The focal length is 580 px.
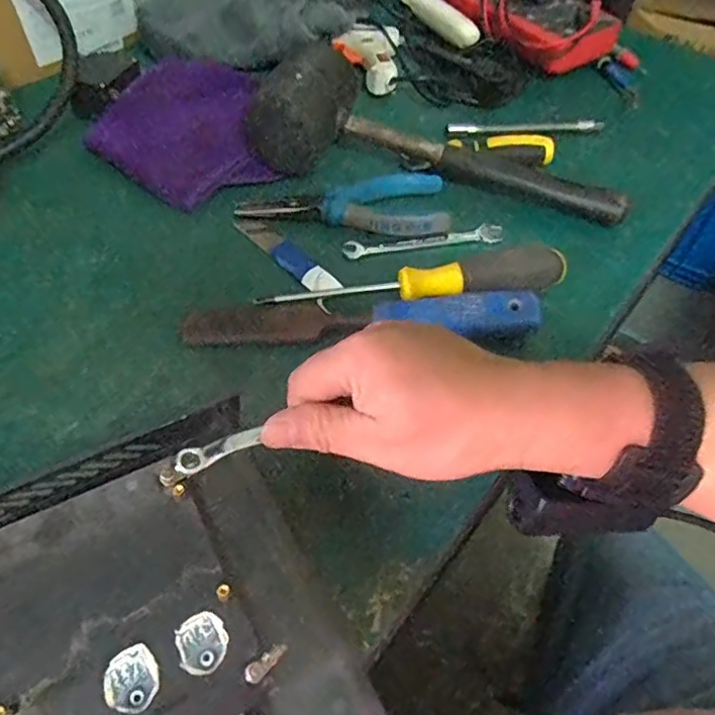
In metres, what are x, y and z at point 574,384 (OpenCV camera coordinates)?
(0.092, 0.011, 0.247)

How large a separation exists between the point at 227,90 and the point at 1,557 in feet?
1.31

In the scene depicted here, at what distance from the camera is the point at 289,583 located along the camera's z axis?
0.914ft

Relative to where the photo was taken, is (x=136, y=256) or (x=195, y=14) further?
(x=195, y=14)

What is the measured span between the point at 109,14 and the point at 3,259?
298 millimetres

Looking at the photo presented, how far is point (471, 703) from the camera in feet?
1.56

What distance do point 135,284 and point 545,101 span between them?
0.41 metres

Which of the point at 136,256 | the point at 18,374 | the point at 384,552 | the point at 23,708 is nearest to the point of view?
the point at 23,708

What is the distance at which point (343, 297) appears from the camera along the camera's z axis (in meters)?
0.39

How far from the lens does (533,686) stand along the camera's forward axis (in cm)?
48.7

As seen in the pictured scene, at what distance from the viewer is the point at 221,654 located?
9.08 inches

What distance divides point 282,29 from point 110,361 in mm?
367

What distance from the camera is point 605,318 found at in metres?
0.40

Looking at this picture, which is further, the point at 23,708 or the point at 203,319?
the point at 203,319

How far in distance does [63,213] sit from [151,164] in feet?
0.26

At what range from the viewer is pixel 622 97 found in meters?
0.56

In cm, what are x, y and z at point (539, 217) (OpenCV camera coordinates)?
(14.0, -10.7, 44.4)

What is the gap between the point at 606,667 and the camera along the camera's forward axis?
48.9 cm

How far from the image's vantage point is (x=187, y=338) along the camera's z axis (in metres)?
0.37

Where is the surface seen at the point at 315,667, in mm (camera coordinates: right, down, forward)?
(-19, 141, 264)

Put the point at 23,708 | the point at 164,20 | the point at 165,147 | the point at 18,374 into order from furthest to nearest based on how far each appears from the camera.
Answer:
the point at 164,20 → the point at 165,147 → the point at 18,374 → the point at 23,708

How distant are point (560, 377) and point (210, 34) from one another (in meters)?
0.49

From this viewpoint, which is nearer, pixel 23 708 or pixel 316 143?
pixel 23 708
